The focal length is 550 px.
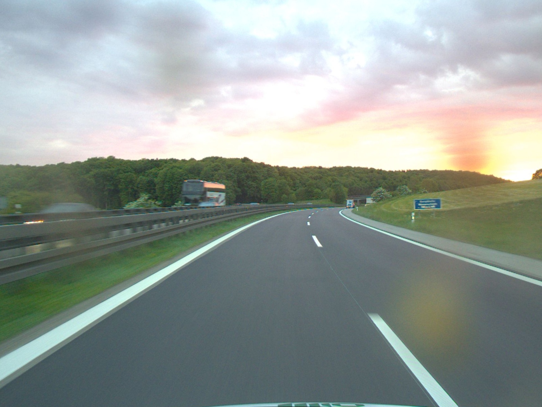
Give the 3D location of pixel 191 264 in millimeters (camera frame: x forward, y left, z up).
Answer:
(13412, 1942, -1402)

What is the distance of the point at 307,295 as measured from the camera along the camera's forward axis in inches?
348

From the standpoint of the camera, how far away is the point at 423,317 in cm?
727

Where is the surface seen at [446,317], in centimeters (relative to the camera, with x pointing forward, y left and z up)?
(729, -236, -146)

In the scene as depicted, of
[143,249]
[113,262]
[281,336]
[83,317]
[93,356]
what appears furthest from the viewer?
[143,249]

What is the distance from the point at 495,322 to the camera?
274 inches

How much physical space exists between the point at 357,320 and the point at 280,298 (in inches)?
67.9

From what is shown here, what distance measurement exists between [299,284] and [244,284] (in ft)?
3.38

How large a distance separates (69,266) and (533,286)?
8.62m

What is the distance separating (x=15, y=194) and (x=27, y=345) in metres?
48.0

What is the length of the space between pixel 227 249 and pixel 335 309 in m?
9.56

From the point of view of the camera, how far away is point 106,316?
23.7 feet

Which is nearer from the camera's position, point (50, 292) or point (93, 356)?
point (93, 356)

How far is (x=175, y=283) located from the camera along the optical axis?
33.4ft

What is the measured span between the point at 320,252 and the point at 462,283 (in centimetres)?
664

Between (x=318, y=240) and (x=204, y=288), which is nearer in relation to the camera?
(x=204, y=288)

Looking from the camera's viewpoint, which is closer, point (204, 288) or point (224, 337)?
point (224, 337)

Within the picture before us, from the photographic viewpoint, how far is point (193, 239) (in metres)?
19.5

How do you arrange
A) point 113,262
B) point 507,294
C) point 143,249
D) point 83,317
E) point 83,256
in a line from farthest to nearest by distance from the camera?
point 143,249 > point 113,262 > point 83,256 > point 507,294 > point 83,317

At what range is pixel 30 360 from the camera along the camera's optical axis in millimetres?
5276

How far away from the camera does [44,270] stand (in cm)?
829

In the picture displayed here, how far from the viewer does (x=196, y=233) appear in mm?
22335

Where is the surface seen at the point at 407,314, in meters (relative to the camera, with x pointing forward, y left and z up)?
(7.53, -1.90, -1.47)
